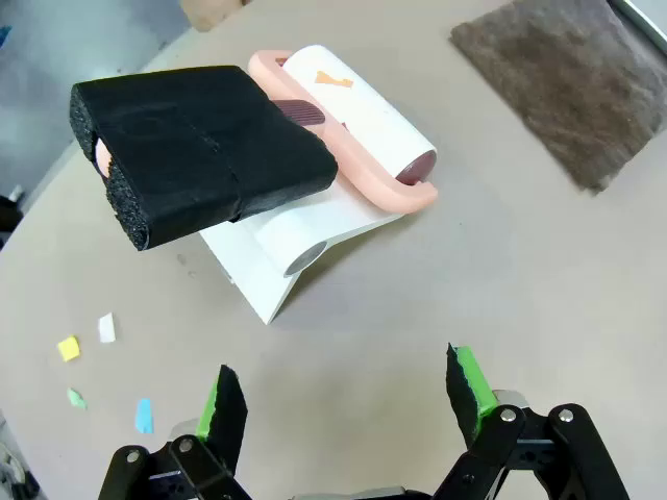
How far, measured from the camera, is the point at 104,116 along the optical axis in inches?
4.28

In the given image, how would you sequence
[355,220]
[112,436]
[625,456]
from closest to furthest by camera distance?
[355,220], [625,456], [112,436]

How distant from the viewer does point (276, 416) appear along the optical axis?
237mm

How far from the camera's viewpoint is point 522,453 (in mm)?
88

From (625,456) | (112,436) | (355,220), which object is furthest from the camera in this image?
(112,436)

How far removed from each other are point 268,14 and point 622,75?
31.2 cm

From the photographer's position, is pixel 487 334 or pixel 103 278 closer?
pixel 487 334

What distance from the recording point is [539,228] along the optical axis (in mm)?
230

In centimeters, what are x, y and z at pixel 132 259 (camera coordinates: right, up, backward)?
(-16.0, 0.7, -26.0)

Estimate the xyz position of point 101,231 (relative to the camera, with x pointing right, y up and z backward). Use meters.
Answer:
(-0.197, 0.031, -0.266)

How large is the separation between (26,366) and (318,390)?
0.959ft

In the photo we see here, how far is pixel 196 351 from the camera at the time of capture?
0.812ft

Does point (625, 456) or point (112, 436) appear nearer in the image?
point (625, 456)

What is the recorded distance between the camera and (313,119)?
17.4 cm

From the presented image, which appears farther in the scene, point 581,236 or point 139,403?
point 139,403

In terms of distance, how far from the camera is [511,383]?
22.2 cm

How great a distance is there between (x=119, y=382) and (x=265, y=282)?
15.7 cm

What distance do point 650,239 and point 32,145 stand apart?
5.438ft

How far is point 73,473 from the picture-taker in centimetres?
25.0

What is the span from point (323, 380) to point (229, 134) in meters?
0.164

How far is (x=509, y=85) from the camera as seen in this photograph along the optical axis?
23.4cm

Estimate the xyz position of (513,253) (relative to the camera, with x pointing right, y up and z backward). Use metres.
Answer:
(0.114, 0.010, -0.231)

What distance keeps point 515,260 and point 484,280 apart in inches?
1.02
